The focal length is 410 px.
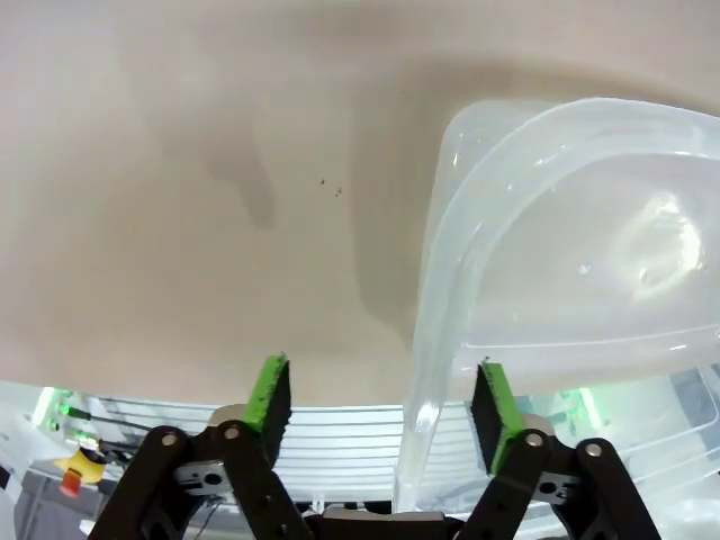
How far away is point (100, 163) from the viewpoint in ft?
0.510

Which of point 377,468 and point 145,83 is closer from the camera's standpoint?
point 145,83

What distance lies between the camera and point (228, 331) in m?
0.216

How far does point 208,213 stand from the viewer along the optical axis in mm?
174

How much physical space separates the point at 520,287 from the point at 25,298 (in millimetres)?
299

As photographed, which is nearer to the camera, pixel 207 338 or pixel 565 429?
pixel 207 338

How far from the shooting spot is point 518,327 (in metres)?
0.221

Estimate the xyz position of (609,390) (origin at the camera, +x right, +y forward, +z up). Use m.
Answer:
(0.286, 0.395, -0.132)

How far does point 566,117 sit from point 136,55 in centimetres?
17.9

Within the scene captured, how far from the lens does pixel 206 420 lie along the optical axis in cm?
50.0

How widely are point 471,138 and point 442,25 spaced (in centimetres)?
4.8

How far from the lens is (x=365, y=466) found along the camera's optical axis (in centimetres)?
58.1

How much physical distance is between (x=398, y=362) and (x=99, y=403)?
46.7 centimetres

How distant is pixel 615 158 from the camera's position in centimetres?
15.9

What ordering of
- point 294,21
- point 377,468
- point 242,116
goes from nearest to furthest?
1. point 294,21
2. point 242,116
3. point 377,468

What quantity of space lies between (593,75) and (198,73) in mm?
163

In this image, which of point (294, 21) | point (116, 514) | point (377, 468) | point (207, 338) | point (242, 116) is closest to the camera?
point (116, 514)

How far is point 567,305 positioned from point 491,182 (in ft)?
0.319

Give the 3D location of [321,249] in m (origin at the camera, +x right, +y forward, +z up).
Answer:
(-0.018, 0.187, 0.012)

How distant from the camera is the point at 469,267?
0.190 meters

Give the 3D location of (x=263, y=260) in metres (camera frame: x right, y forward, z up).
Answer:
(-0.046, 0.190, 0.007)

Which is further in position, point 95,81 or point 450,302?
point 450,302

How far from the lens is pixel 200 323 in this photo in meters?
0.212
